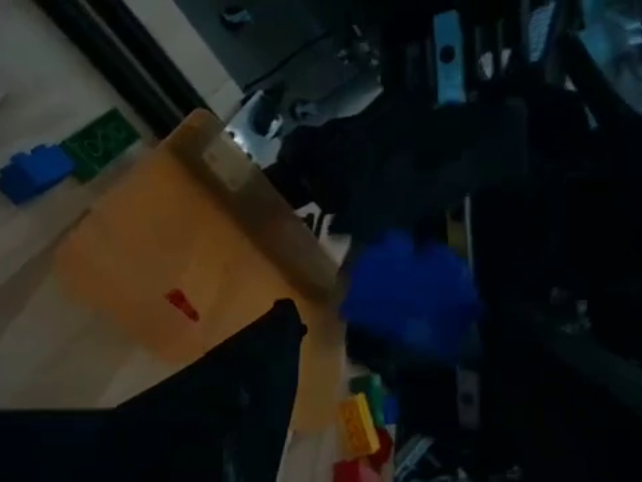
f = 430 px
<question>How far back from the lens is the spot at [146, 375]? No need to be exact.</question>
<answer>Approx. 34 centimeters</answer>
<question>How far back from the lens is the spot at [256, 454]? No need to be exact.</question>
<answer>Approx. 7 centimeters</answer>
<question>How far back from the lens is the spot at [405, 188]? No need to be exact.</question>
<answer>Approx. 13 centimeters</answer>
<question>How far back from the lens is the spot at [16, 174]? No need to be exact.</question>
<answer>Approx. 29 centimeters</answer>
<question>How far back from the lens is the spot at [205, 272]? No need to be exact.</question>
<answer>Approx. 42 centimeters</answer>
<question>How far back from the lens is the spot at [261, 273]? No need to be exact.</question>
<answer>Approx. 48 centimeters</answer>
